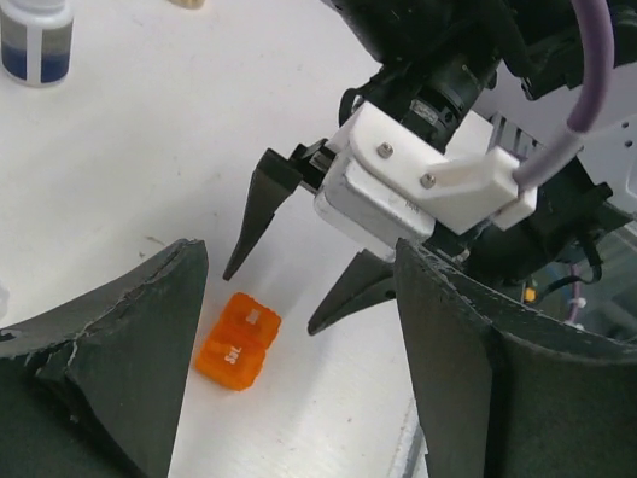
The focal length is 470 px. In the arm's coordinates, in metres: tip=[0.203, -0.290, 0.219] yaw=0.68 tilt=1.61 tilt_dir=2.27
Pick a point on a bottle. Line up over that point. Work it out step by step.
Bottle: at (35, 10)
Spot straight below the gripper: (163, 422)
Error right in the image ≈ -0.162 m
Error up in the image ≈ 0.238 m
Image right, in the arm's axes = (cos(yaw), sin(yaw)) = (cos(0.68), sin(0.68)) = (0.778, 0.629)
Image up, in the arm's axes = (-sin(yaw), cos(yaw)) = (-0.629, 0.778)
Move = error right · image right + error up · image up = -0.162 · (0.778, 0.629) + 0.238 · (-0.629, 0.778) = (-0.276, 0.083) m
Target = tip + move = (0.203, -0.290) + (-0.276, 0.083) = (-0.073, -0.207) m
Distance to move = √((-0.276)² + 0.083²) = 0.288 m
Lined up before the move (within 0.02 m)? 0.288 ≥ 0.02, so no
